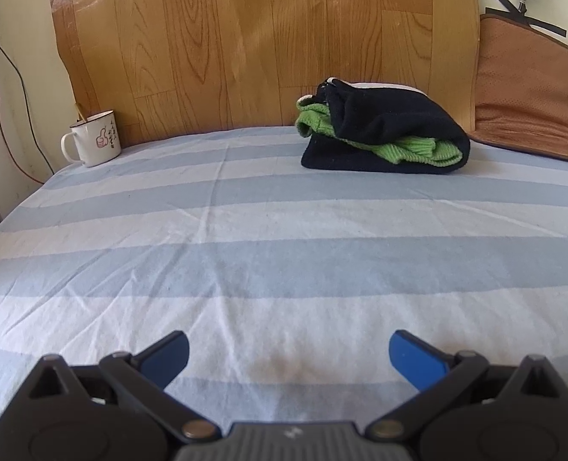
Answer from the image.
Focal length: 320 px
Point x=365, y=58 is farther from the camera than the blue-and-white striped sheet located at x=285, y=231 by 21.6 cm.
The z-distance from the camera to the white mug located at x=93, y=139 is 48.4 cm.
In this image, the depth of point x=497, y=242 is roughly 23.0 cm.
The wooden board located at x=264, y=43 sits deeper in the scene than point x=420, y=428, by 41.7 cm.
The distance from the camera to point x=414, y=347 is 10.6 cm.
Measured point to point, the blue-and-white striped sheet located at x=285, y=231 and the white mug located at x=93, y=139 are 44.2 cm apart.
